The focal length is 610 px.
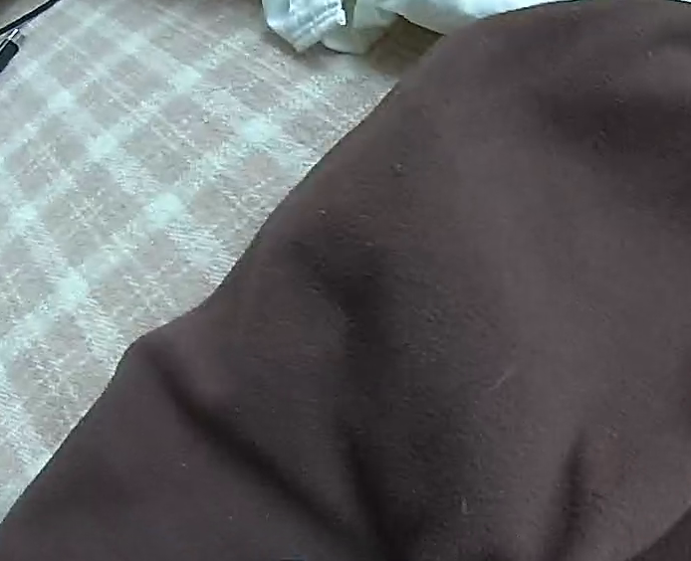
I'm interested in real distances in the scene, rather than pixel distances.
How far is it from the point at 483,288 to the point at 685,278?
4.4 cm

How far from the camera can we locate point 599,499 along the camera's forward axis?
94mm

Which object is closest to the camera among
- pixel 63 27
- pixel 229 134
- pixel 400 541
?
pixel 400 541

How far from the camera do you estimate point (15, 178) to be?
0.213 m

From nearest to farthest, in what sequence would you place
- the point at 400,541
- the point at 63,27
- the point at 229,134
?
the point at 400,541 < the point at 229,134 < the point at 63,27

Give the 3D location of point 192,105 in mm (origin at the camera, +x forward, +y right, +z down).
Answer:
(205, -52, -63)

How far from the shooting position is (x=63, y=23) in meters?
0.268

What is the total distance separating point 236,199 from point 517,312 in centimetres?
10.0

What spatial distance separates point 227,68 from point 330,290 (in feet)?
0.423

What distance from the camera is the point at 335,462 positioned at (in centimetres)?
10.8

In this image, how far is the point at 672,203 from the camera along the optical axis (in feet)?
0.386

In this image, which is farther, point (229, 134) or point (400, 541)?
point (229, 134)

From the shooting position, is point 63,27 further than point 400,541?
Yes

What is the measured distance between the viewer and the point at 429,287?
0.110 metres

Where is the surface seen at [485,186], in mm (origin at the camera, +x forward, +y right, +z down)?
(118, 27, -19)

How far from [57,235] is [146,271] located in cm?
4.4

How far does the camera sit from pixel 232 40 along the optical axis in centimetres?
21.9

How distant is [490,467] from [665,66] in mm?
102

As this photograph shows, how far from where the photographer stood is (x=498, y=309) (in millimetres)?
107

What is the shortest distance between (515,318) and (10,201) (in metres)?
0.189

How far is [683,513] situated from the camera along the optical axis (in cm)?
9.5

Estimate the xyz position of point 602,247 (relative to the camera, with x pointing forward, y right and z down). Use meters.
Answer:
(0.115, 0.051, -0.008)

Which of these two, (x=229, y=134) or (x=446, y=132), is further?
(x=229, y=134)
